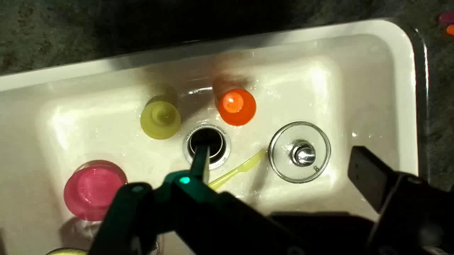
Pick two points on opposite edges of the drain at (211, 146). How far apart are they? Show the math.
Physical size ~ 11.1 cm
Edge pixels: (185, 137), (229, 152)
Size in the image = sqrt((229 - 185)**2 + (152 - 137)**2) = 46 px
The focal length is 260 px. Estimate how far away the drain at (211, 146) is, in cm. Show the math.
Depth = focal length * physical size / size in the image = 260 * 11.1 / 46 = 62.7 cm
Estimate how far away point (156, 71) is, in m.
0.565
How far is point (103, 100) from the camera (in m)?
0.565
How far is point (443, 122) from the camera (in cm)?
45.6
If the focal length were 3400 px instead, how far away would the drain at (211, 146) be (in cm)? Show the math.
Depth = focal length * physical size / size in the image = 3400 * 11.1 / 46 = 820.4 cm
